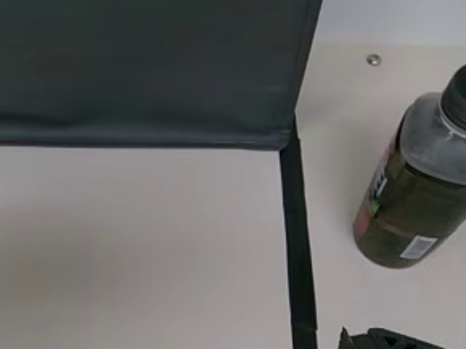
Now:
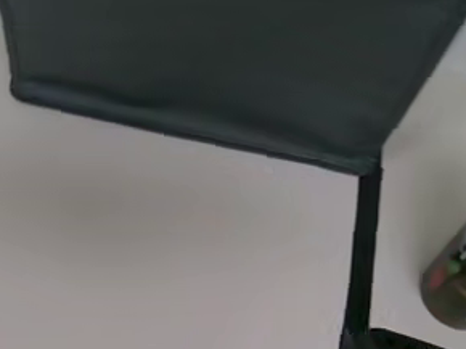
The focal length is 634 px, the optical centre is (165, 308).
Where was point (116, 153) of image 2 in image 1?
[50, 173]
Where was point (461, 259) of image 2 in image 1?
[378, 196]
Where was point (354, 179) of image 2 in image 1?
[275, 154]
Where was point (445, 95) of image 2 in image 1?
[345, 65]
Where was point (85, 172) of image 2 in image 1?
[25, 195]
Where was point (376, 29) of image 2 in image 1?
[252, 7]
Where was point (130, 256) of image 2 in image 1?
[79, 261]
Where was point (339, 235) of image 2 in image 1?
[270, 206]
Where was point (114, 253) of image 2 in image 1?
[64, 261]
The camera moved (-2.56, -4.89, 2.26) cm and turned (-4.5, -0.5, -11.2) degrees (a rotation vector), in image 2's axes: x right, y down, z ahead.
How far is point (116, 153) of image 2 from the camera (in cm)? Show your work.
Match in image 1: (50, 173)
Lens distortion: small
With the camera's turn undone = (50, 173) rotated by (4.5, 0.5, 11.2) degrees = (87, 101)
Disparity in y = 101 - 153 = -52 px
Pixels from centre = 101 - 308 = -207 px
Depth = (focal length · move down - pixels from centre · move ahead) / disparity = (634 · (-4.89) - (-207) · 2.26) / (-52) = (-3100.26 - (-467.82)) / (-52) = -2632.44 / (-52) = 50.6 cm
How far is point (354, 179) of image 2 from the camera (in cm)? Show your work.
Match in image 1: (275, 154)
Lens distortion: small
With the camera's turn undone = (275, 154) rotated by (4.5, 0.5, 11.2) degrees = (316, 126)
Disparity in y = 126 - 179 = -53 px
Pixels from centre = 126 - 308 = -182 px
Depth = (focal length · move down - pixels from centre · move ahead) / disparity = (634 · (-4.89) - (-182) · 2.26) / (-53) = (-3100.26 - (-411.32)) / (-53) = -2688.94 / (-53) = 50.7 cm
